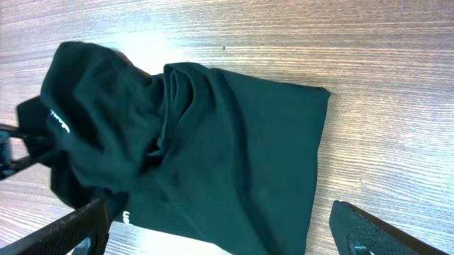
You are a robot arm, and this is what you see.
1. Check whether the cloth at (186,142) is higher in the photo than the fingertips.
yes
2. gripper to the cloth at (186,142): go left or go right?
left
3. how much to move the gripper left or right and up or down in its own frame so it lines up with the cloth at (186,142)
left by 0.047 m; down by 0.063 m
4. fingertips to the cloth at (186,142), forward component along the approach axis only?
0.177 m
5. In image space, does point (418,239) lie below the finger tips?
yes
